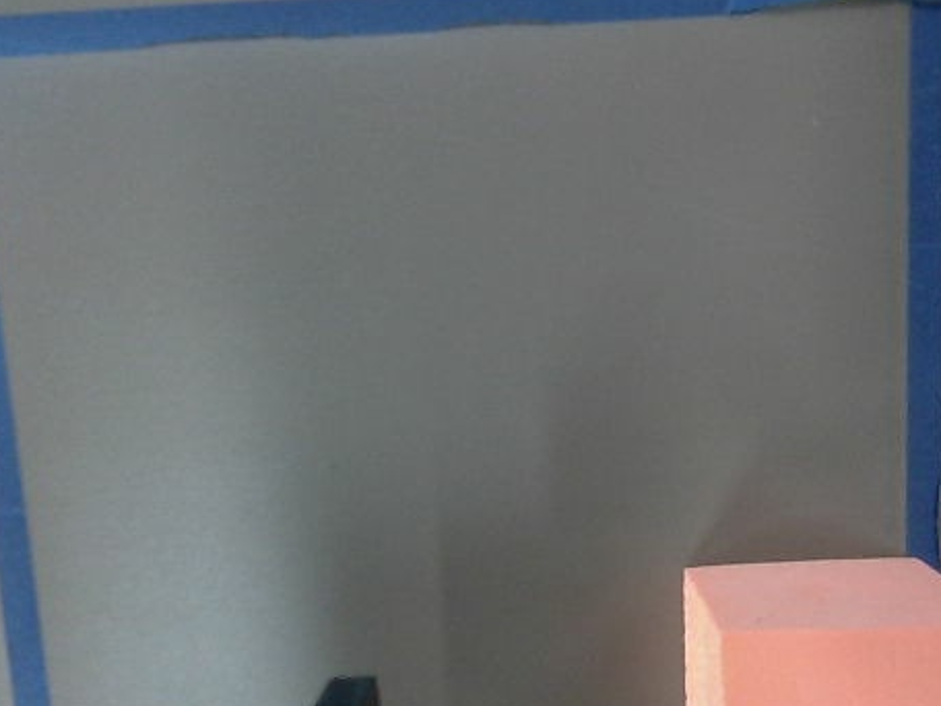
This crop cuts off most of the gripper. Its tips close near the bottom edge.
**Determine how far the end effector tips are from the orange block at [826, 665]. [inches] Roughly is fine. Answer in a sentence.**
I'd put it at 2 in.

